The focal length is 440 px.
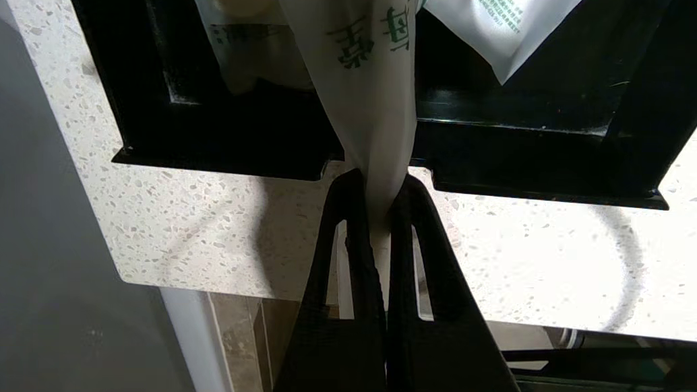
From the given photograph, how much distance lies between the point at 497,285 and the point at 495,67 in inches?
5.88

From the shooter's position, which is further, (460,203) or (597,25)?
(460,203)

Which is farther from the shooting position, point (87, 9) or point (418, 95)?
point (418, 95)

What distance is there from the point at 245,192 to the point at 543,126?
0.496 ft

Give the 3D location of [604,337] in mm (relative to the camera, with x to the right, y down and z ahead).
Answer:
(198, 109, 336)

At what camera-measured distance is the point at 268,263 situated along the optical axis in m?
0.271

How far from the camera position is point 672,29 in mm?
152

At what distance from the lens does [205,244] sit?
267 millimetres

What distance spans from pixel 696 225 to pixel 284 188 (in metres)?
0.210

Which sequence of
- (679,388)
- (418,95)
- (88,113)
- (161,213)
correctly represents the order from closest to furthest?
(418,95) < (88,113) < (161,213) < (679,388)

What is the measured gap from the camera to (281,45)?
0.534 feet

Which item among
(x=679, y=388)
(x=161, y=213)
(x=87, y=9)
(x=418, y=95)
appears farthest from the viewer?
(x=679, y=388)

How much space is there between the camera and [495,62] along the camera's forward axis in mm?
152

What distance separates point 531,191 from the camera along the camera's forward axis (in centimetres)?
16.1

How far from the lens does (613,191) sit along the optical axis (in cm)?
16.2

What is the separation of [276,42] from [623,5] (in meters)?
0.124

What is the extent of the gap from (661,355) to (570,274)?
177 mm

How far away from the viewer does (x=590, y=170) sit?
0.172 meters

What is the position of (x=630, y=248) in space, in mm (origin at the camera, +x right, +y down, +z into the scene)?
(151, 28, 234)

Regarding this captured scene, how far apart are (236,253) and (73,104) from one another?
0.118 meters

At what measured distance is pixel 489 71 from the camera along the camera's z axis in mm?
179

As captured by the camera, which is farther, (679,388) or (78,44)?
(679,388)

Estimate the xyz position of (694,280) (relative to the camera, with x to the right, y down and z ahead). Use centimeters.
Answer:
(19.2, 4.7, 24.2)
